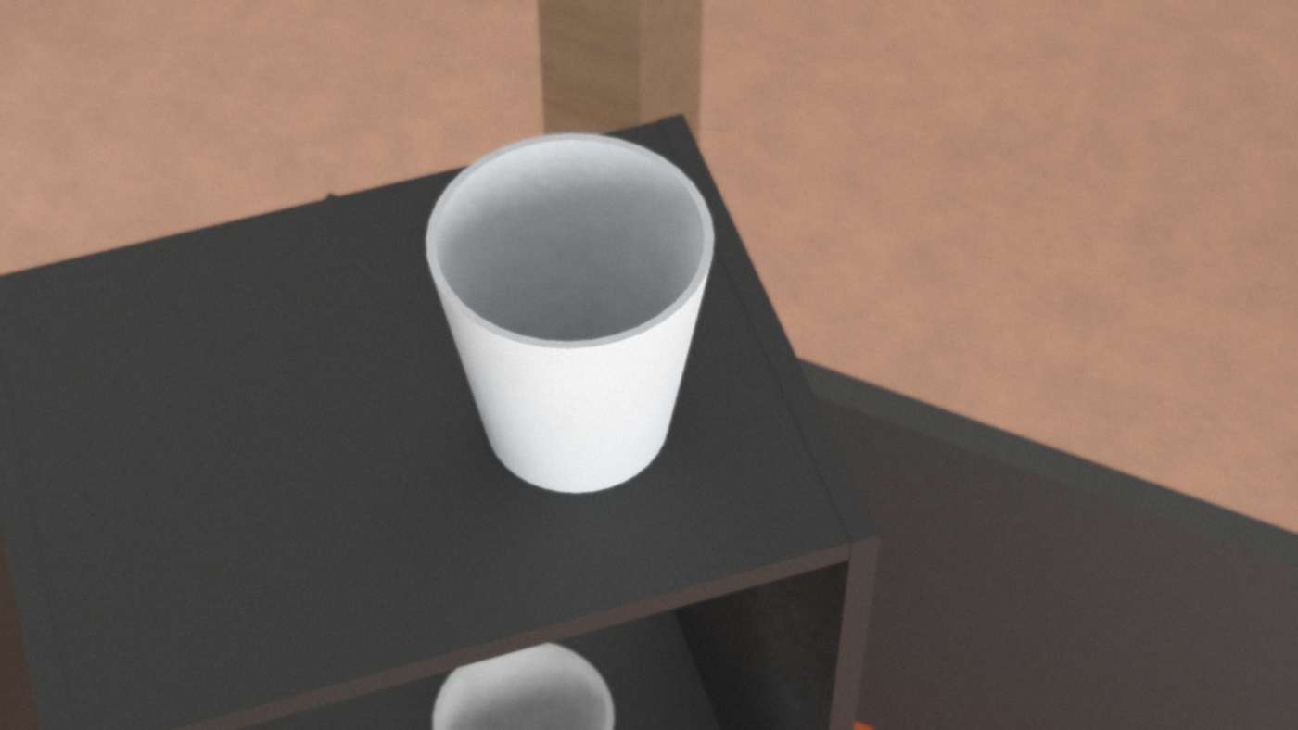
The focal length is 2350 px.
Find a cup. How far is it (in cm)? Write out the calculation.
Position in the image: (572, 278)
Endpoints: (534, 138), (646, 465)
Apparent span = √((646 − 534)² + (465 − 138)²) = 346 px
Real span ≈ 11.8 cm
Depth = focal length × real span ÷ apparent span = 2350 × 11.8 ÷ 346 = 80.1 cm
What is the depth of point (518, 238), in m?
0.791
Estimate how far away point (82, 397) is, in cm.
82.2
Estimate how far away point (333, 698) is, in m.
0.757
